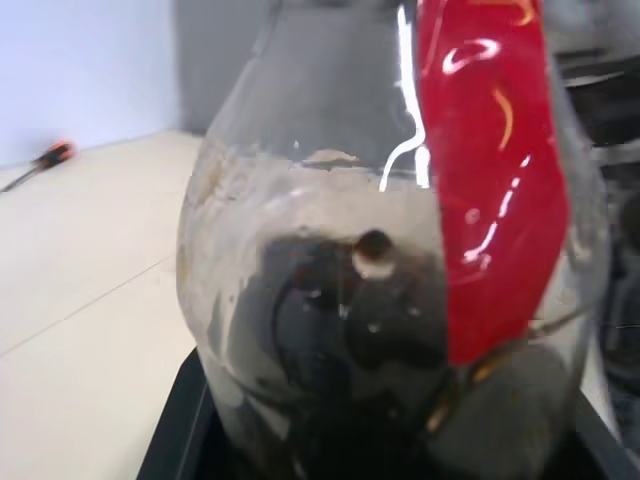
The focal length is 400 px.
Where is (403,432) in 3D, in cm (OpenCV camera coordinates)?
(1.7, 3.9, 8.0)

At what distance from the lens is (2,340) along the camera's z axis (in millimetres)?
282

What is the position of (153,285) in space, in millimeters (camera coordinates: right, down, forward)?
(-151, 39, 354)

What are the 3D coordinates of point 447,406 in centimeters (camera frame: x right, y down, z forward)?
(2.5, 3.2, 7.8)

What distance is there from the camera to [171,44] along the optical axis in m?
0.823

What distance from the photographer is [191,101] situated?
86.6 centimetres

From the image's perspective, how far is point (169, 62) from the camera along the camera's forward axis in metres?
0.825

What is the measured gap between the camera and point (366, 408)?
0.076m

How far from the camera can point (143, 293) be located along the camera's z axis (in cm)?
34.3

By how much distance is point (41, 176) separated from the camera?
22.37 inches

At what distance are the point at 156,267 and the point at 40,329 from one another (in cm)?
10.9

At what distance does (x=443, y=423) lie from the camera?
87 mm

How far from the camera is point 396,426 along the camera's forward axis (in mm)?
79
